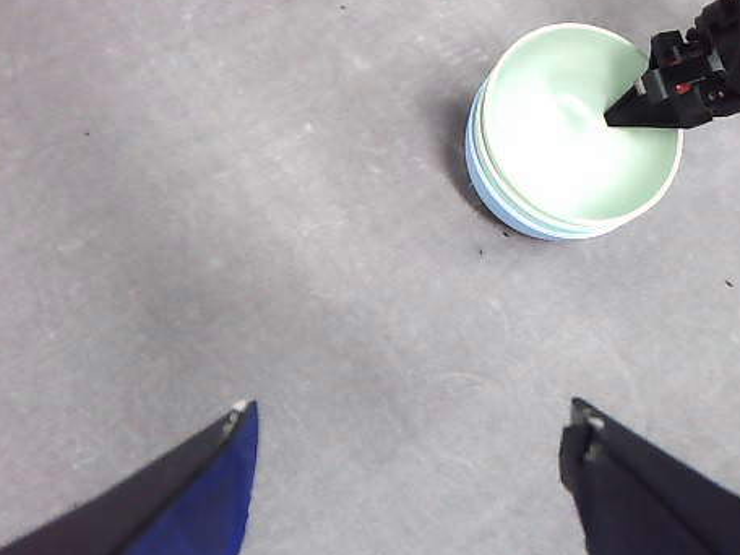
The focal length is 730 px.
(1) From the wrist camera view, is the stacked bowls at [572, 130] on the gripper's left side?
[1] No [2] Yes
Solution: [1] No
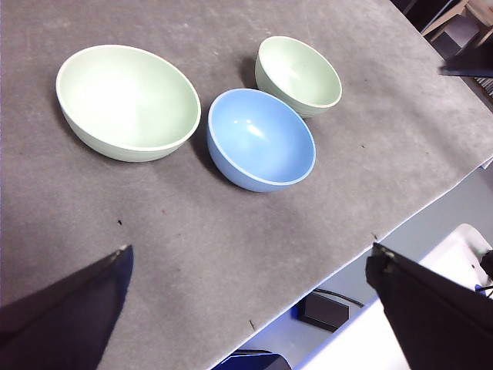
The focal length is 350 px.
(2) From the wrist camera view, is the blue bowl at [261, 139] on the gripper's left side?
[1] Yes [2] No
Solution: [2] No
